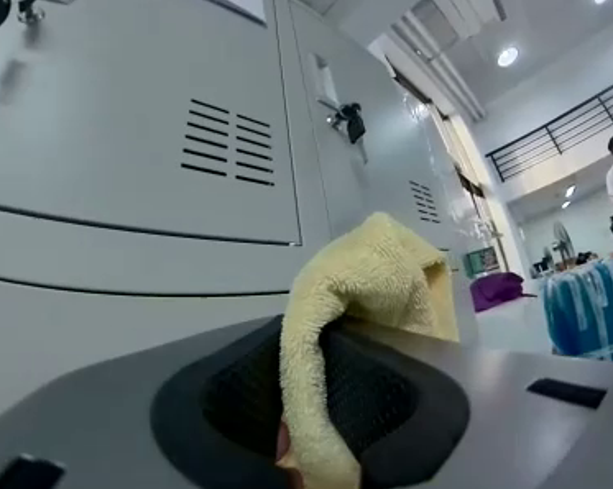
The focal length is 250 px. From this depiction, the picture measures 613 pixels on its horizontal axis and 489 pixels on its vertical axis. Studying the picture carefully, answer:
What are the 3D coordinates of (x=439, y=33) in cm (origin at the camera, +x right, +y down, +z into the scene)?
(253.0, -373.9, 322.8)

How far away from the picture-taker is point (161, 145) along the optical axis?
12.6 cm

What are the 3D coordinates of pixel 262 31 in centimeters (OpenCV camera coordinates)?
(-5.0, -24.1, 21.7)

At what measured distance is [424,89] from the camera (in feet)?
13.960

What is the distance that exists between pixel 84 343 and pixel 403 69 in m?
5.217

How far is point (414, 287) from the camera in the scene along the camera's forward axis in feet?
0.342

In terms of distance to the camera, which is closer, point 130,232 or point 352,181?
point 130,232

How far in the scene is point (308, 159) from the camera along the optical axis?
0.204m

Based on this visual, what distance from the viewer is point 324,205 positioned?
0.201 m

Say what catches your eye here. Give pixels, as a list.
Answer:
- blue bin (587, 307)
- cloth (362, 292)

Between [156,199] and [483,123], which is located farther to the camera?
[483,123]

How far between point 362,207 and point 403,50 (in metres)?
4.888

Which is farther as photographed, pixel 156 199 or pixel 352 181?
pixel 352 181

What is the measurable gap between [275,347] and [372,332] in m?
0.037

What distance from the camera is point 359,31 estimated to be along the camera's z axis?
1.060 meters

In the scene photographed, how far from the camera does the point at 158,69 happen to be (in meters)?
0.131

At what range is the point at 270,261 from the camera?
0.510 feet

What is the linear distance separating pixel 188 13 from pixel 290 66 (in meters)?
0.121
